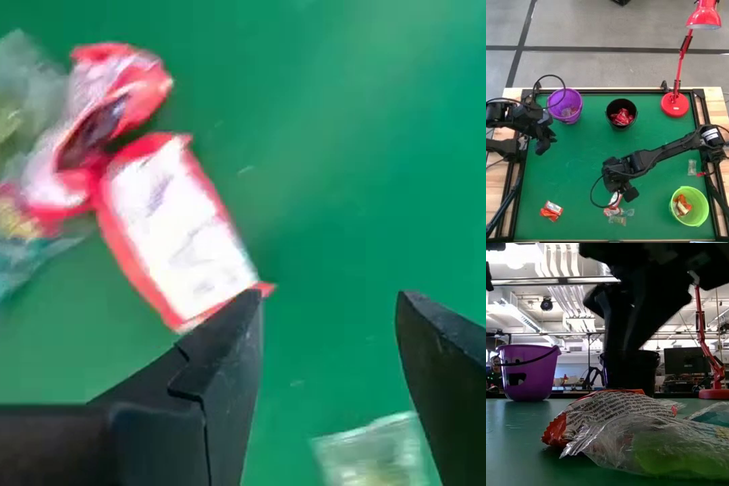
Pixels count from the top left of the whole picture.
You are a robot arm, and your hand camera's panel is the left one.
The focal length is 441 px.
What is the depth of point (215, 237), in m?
0.158
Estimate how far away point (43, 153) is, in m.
0.146
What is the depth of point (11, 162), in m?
0.154
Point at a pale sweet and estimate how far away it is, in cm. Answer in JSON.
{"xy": [376, 453], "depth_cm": 16.9}
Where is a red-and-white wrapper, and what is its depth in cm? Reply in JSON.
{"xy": [173, 235], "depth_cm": 15.2}
